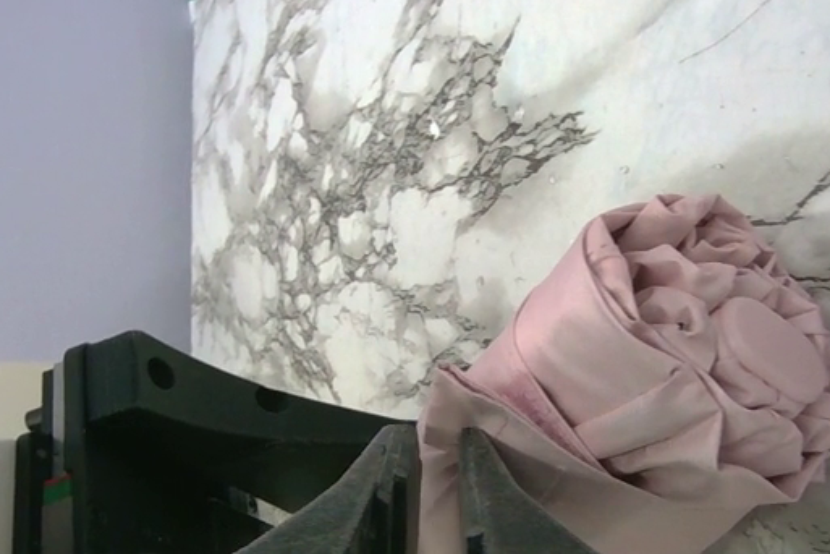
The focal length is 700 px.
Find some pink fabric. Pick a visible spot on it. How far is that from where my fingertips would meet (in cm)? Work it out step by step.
Where the fingertips would meet: at (438, 443), depth ≈ 14.9 cm
Pink fabric: at (657, 405), depth ≈ 12.1 cm
Ahead = object depth - fingertip depth = 12.1 - 14.9 = -2.8 cm
Right of the fingertips ≈ 3.9 cm
Down from the fingertips ≈ -1.0 cm
Straight-line distance = √(ahead² + right² + down²) = √((-2.8)² + 3.9² + (-1.0)²) = 4.9 cm
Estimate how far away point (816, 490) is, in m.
0.14
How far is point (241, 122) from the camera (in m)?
0.51
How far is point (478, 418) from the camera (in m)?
0.14
